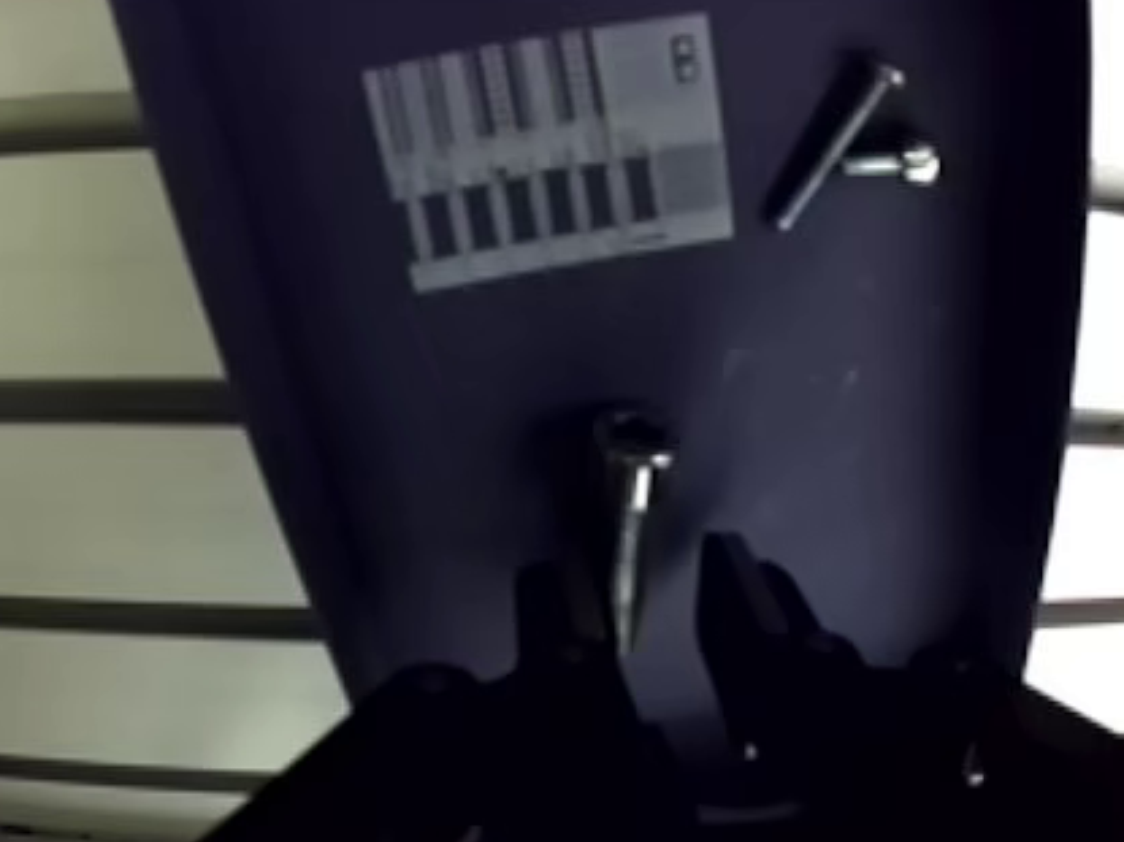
Prompt: What's your best estimate of how long the white label seen at (545, 150) is? Tell me briefly.
Response: Somewhere around 5 centimeters.

Prompt: Ranking the long dark screw seen at (835, 144) and the tray seen at (900, 421) by distance from the camera, which comes out farther? Tell me briefly.
Response: That's the tray.

